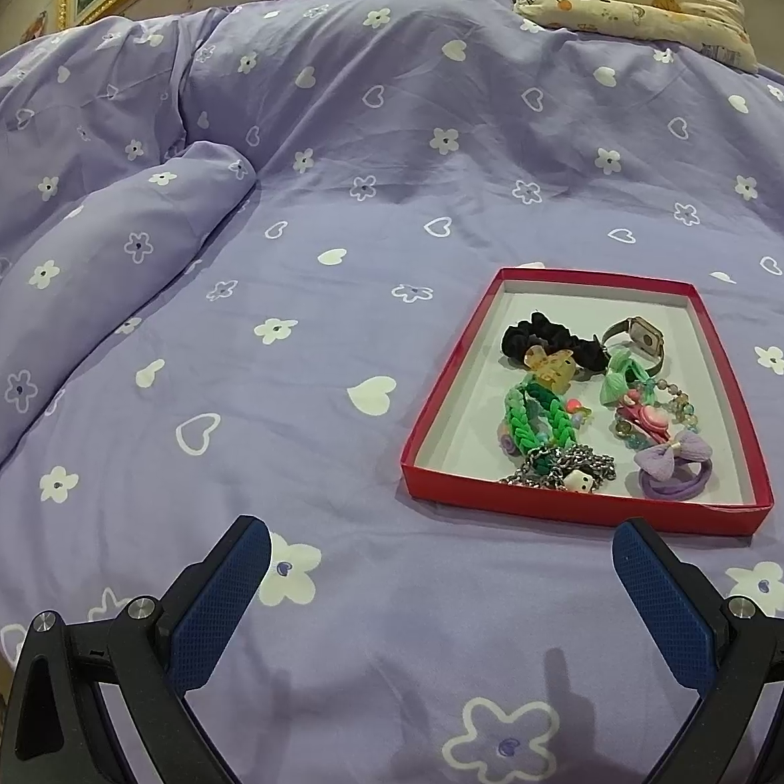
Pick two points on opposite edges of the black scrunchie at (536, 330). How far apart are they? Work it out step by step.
True size ≈ 7.9 cm
Opposite edges: (503, 335), (601, 345)
Apparent size = √((601 − 503)² + (345 − 335)²) = 99 px
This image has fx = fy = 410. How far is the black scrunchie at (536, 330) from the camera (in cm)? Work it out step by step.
Depth = focal length × true size / apparent size = 410 × 7.9 / 99 = 32.7 cm
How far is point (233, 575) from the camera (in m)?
0.084
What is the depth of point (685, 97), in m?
0.427
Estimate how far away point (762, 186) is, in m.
0.434
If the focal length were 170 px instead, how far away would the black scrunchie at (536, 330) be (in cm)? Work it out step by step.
Depth = focal length × true size / apparent size = 170 × 7.9 / 99 = 13.6 cm
